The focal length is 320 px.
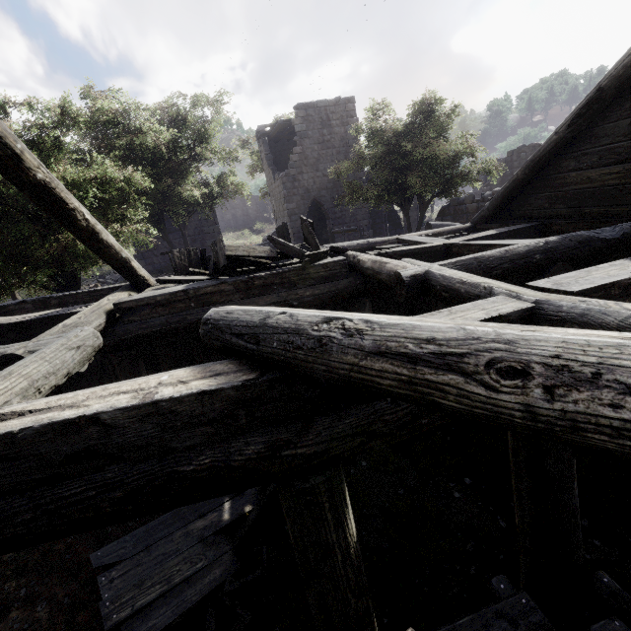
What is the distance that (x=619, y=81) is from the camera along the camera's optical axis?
205 inches

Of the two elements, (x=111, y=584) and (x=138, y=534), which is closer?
(x=111, y=584)

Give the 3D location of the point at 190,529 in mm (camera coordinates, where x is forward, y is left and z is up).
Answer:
(5332, 2108, -3624)

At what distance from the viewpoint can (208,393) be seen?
208cm

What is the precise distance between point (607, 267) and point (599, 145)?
4522mm

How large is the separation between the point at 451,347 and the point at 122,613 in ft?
18.7

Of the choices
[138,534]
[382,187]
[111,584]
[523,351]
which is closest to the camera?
[523,351]

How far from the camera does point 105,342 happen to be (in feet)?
18.2

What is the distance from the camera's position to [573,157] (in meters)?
6.35

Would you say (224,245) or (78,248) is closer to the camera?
(224,245)

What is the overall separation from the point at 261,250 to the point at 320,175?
1761cm

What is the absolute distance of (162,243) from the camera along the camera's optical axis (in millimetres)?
19891

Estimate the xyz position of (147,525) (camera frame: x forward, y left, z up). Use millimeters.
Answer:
(5207, 2774, -3474)

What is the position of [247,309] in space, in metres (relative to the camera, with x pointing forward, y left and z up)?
(2.46, 0.53, 0.05)

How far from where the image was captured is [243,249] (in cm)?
591

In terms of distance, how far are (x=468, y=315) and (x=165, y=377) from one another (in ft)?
7.85

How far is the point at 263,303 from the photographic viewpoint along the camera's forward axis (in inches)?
237

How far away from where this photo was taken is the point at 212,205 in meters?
15.9

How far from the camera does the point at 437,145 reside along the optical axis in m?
13.5

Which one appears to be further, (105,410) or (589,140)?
(589,140)

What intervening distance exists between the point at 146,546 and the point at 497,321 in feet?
19.5

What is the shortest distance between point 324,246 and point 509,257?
191 inches

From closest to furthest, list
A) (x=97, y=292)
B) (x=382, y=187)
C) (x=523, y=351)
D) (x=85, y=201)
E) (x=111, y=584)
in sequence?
(x=523, y=351) → (x=111, y=584) → (x=97, y=292) → (x=85, y=201) → (x=382, y=187)
